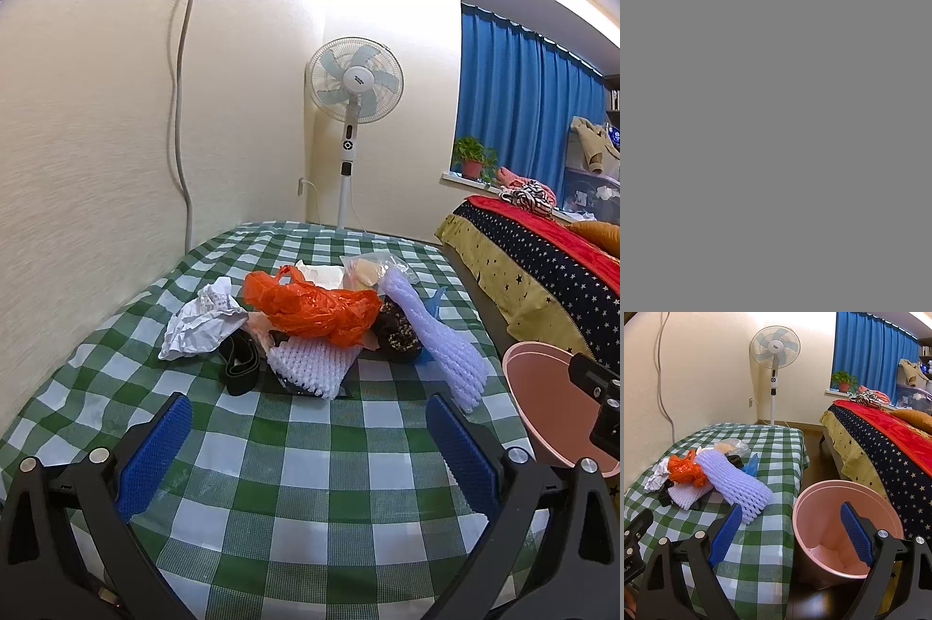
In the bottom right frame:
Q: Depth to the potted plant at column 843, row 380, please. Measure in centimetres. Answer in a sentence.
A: The camera is separated from the potted plant at column 843, row 380 by 142.9 centimetres.
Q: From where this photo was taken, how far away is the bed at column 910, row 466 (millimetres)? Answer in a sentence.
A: The bed at column 910, row 466 sits 221 millimetres from the camera.
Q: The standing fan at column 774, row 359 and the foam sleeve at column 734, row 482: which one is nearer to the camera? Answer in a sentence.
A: Comparing the standing fan at column 774, row 359 with the foam sleeve at column 734, row 482, the nearer to the camera is the foam sleeve.
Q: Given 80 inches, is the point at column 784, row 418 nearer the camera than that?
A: yes
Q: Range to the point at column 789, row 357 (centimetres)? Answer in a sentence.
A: The point at column 789, row 357 appears at a camera distance of 102.3 centimetres.
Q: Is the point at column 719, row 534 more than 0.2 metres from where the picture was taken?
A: no
